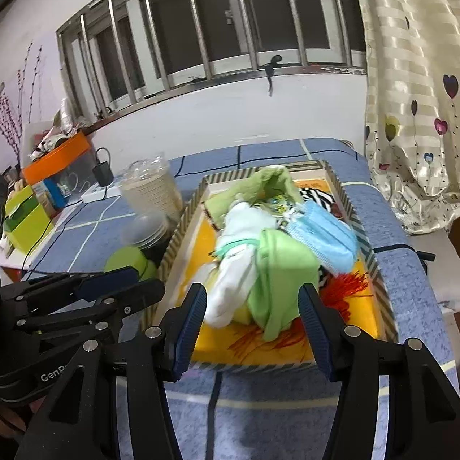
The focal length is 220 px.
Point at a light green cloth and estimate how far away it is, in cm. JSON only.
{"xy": [272, 180], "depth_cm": 26.7}
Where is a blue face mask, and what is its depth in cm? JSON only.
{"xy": [330, 239], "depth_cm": 21.2}
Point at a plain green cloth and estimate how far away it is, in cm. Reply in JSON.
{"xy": [286, 263], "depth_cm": 18.7}
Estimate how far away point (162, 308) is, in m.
0.222
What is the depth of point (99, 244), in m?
0.363
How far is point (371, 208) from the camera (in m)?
0.295
